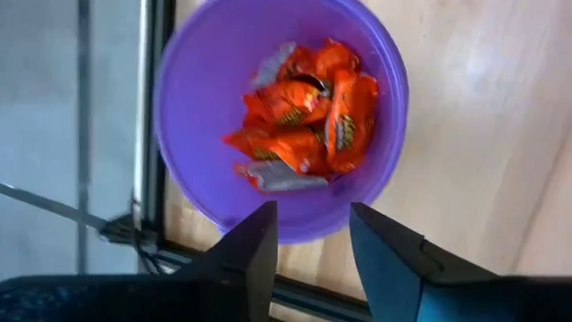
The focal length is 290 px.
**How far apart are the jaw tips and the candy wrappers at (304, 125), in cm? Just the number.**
11.6

